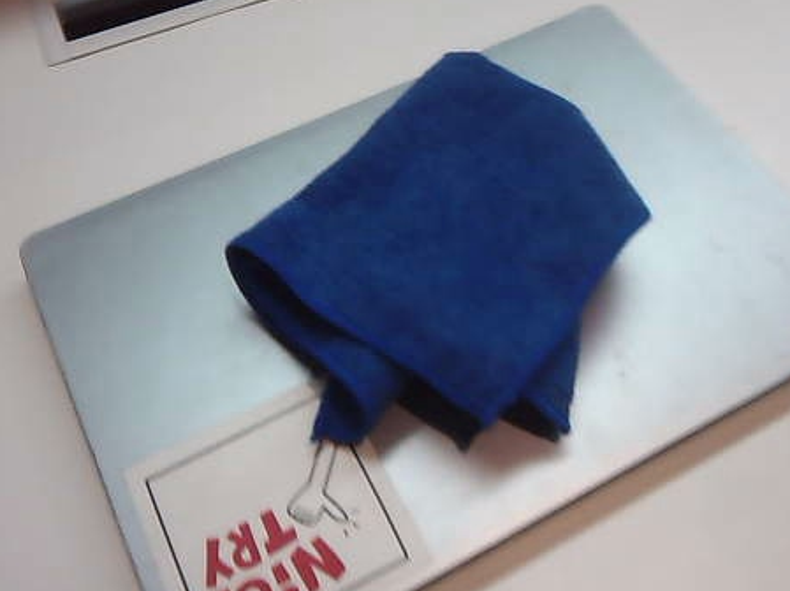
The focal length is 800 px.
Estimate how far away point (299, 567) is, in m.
0.292
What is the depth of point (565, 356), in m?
0.304
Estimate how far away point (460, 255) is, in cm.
31.3
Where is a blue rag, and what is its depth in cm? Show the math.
Location: (431, 269)
Edge pixels: (320, 405), (608, 154)
Size in pixels = sqrt((608 - 320)**2 + (405 - 154)**2) = 382 px
Real size ~ 15.6 cm
Distance from the camera = focal length * real size / size in pixels = 800 * 15.6 / 382 = 32.7 cm
